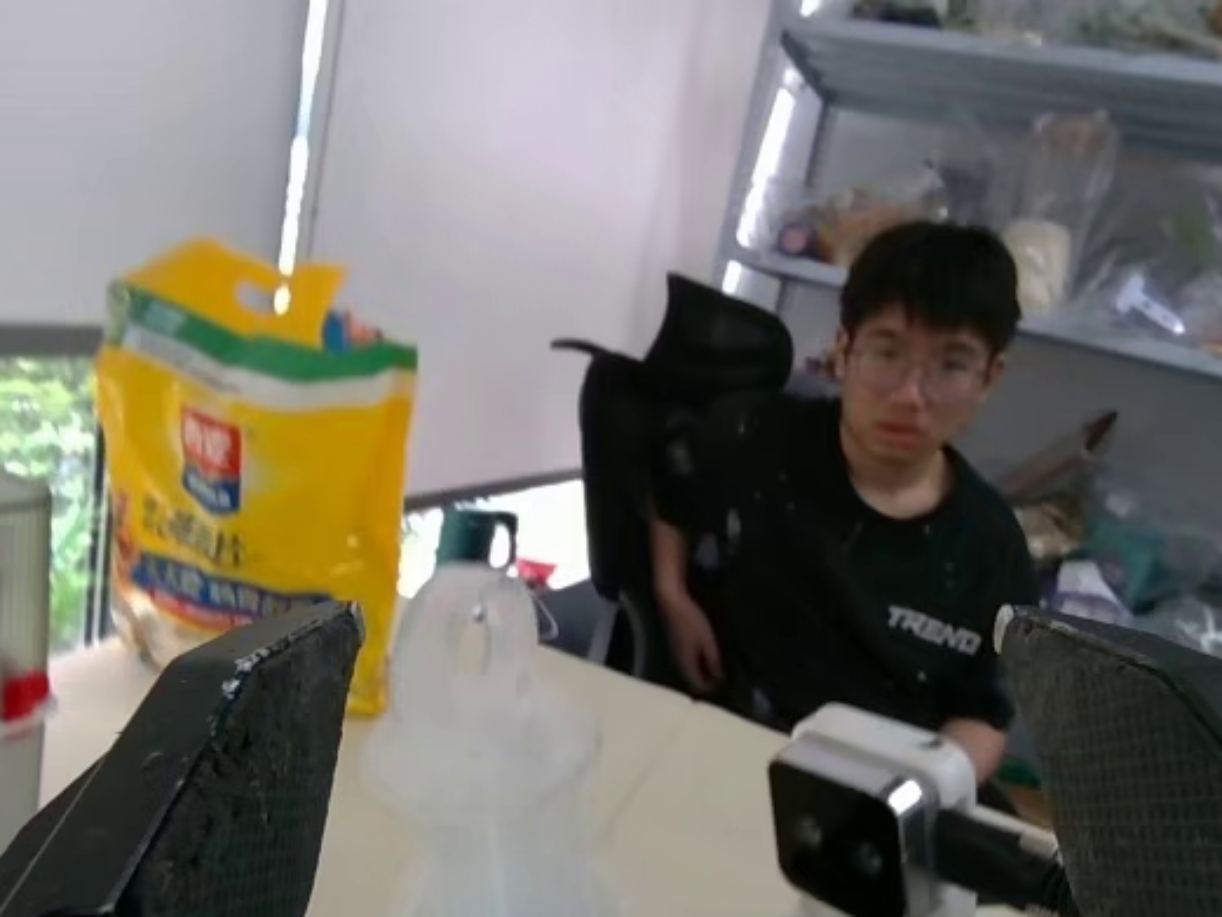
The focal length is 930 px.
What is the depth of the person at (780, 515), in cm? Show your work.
True span ≈ 43.7 cm
Endpoints: (647, 525), (1006, 500)
Apparent span = √((1006 − 647)² + (525 − 500)²) = 360 px
Depth = focal length × true span / apparent span = 930 × 43.7 / 360 = 112.9 cm
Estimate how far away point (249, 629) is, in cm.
8.7
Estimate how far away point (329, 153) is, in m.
0.988
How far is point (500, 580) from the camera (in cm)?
15.2
